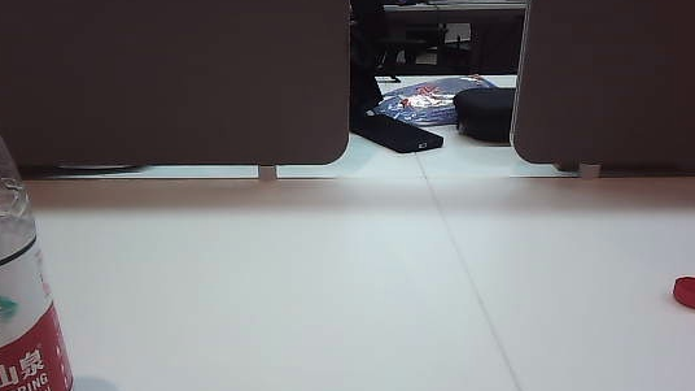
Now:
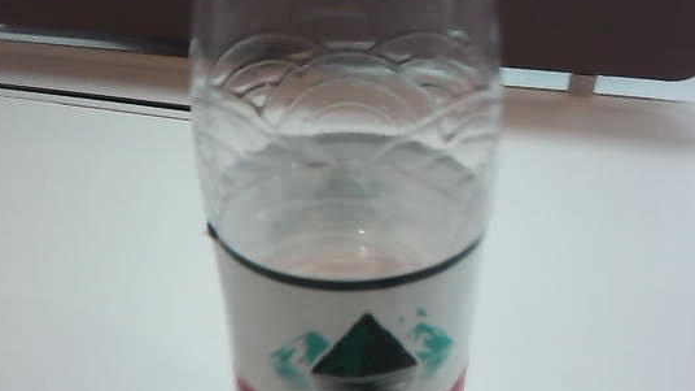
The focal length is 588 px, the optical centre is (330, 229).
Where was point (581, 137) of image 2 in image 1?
[260, 208]
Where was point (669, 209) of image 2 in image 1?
[299, 247]
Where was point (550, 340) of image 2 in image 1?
[191, 335]
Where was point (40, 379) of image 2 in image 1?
out of view
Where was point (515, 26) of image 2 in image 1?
[209, 135]
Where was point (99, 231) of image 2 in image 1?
out of view
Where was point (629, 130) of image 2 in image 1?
[295, 199]
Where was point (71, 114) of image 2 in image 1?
out of view
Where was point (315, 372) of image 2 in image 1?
out of view
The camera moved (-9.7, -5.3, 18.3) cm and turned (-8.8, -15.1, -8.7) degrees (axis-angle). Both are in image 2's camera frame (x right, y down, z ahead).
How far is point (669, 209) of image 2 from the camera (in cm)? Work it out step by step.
Match in image 1: (299, 247)
Lens distortion: small
Without the rotation = (299, 247) rotated by (8.8, 15.1, 8.7) degrees = (461, 163)
Shift in x = 461 - 669 = -208 px
Pixels from centre = 461 - 330 = 131 px
Depth = (focal length * move right - pixels from centre * move ahead) / shift = (588 * (-9.7) - 131 * 18.3) / (-208) = (-5703.6 - 2397.3) / (-208) = -8100.9 / (-208) = 38.9 cm
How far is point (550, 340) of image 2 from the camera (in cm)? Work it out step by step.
Match in image 1: (191, 335)
Lens distortion: small
Without the rotation = (191, 335) rotated by (8.8, 15.1, 8.7) degrees = (342, 232)
Shift in x = 342 - 550 = -208 px
Pixels from centre = 342 - 330 = 12 px
Depth = (focal length * move right - pixels from centre * move ahead) / shift = (588 * (-9.7) - 12 * 18.3) / (-208) = (-5703.6 - 219.6) / (-208) = -5923.2 / (-208) = 28.5 cm
